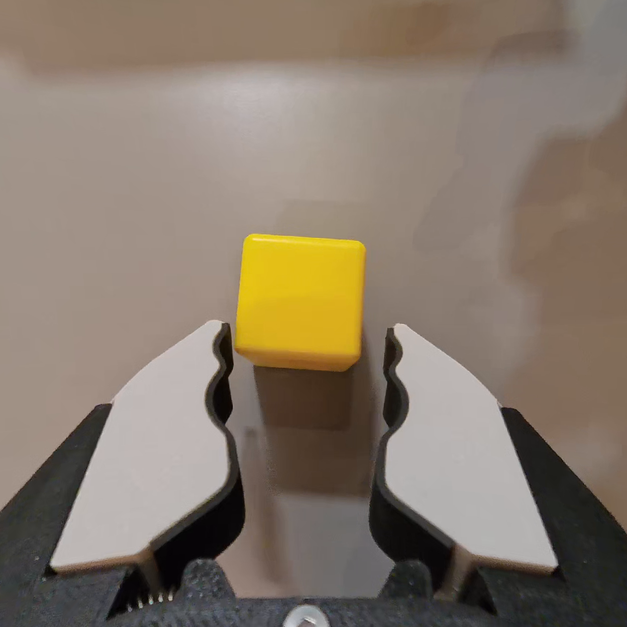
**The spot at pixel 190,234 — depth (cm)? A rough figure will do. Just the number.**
18

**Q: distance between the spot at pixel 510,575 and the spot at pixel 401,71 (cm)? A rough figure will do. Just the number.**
21

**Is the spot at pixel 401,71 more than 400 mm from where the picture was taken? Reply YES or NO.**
NO

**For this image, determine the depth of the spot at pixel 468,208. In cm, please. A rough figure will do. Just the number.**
19

